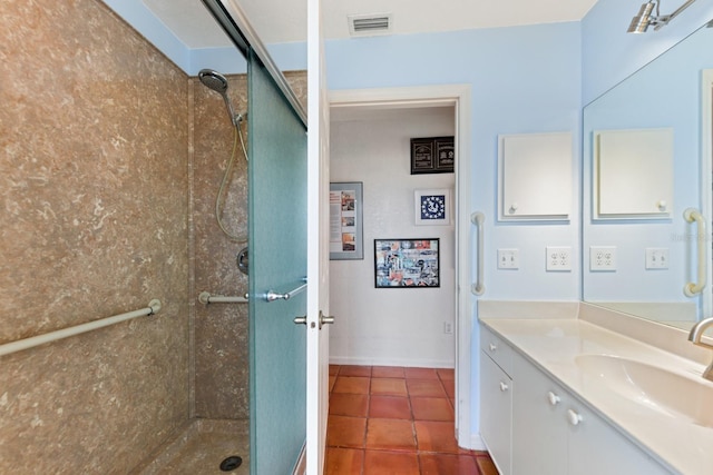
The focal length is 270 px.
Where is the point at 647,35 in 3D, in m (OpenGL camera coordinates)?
(1.27, 0.88, -1.18)

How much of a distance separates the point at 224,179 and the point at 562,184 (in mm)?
1991

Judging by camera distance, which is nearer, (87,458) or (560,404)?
(560,404)

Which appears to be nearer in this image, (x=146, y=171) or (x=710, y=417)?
(x=710, y=417)

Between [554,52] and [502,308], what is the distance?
59.3 inches

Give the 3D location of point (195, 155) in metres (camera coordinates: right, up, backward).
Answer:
(-1.01, 0.52, -1.70)

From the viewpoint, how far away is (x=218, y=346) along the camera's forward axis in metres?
1.70

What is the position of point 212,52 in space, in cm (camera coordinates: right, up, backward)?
(-92, 118, -173)

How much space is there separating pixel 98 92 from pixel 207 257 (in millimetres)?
942

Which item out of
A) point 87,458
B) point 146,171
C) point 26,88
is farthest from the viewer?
point 146,171

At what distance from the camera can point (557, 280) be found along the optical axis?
156 cm

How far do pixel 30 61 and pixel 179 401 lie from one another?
1.73m

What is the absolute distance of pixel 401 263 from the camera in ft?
8.79

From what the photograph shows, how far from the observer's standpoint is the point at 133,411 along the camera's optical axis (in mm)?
1334

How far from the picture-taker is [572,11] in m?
1.49

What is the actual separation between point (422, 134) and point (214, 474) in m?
2.93

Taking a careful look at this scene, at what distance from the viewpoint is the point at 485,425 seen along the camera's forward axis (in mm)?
1484

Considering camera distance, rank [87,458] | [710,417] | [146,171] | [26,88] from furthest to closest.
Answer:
[146,171]
[87,458]
[26,88]
[710,417]

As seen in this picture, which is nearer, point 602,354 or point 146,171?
point 602,354

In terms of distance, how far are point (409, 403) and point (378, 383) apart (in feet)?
1.21

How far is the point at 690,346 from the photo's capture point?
97cm

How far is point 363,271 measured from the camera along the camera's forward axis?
2.72 meters

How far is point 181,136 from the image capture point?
5.38ft
